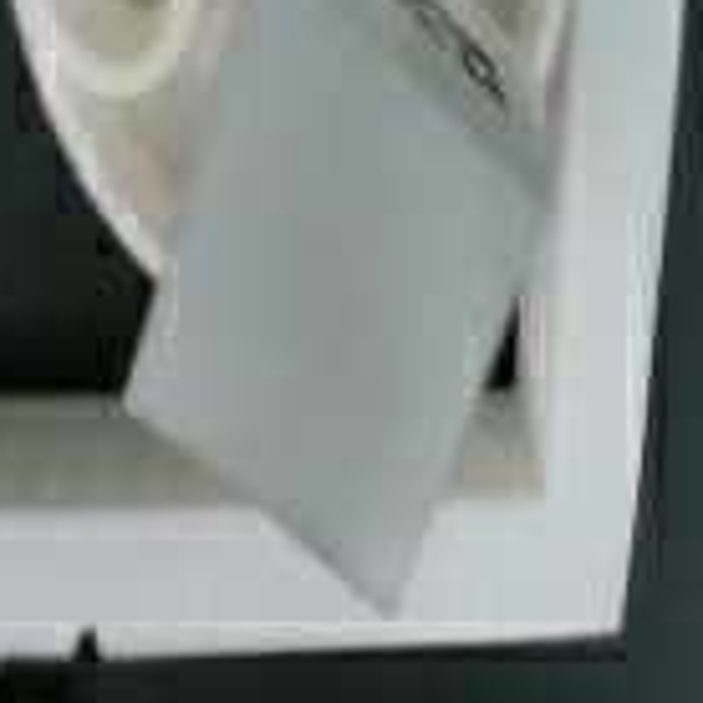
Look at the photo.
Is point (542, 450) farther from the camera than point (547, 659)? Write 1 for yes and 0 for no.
0
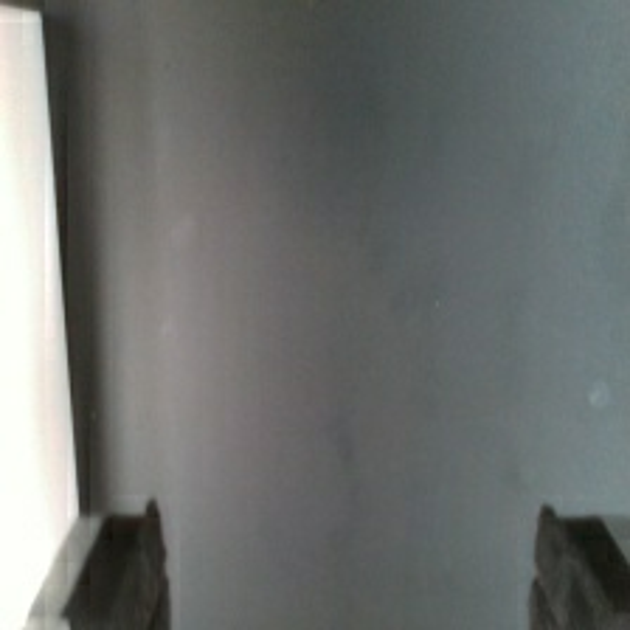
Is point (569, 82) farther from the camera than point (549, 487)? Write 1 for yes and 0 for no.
0
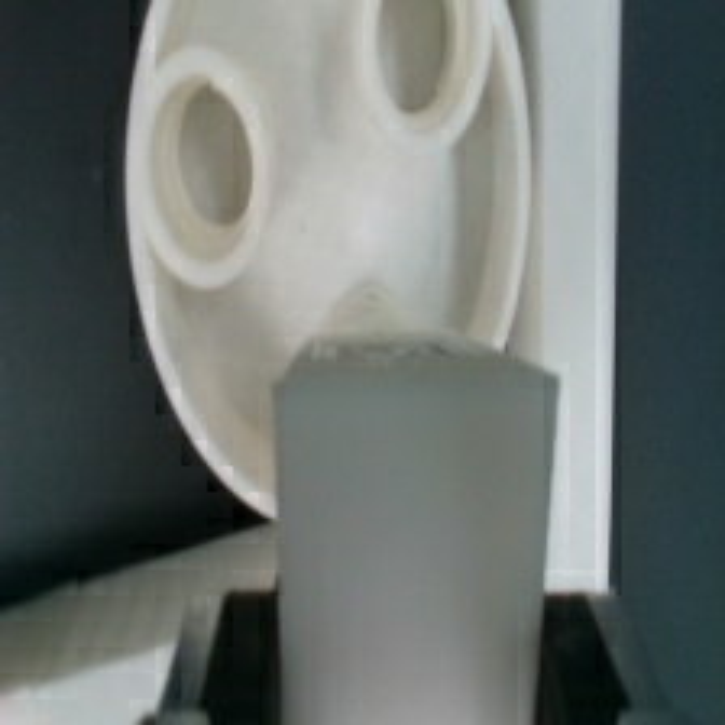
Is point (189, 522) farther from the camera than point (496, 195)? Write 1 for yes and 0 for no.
1
